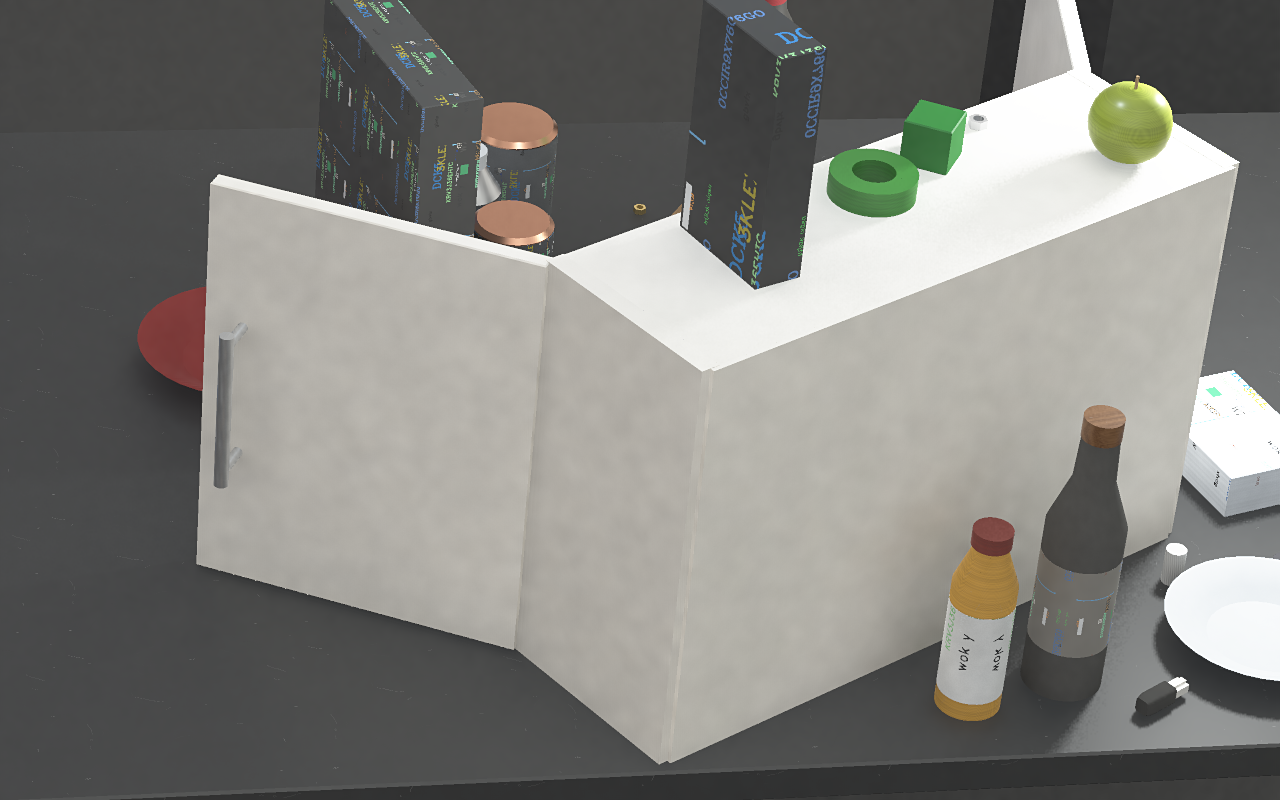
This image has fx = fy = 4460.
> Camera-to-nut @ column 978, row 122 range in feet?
10.8 feet
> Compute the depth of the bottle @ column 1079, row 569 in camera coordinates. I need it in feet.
10.5 feet
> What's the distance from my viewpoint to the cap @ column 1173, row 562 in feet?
11.1 feet
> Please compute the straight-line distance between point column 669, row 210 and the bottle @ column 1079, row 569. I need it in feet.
2.4 feet
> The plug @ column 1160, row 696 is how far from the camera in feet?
10.7 feet
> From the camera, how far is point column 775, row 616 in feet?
10.4 feet
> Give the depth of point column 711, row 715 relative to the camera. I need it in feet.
10.4 feet
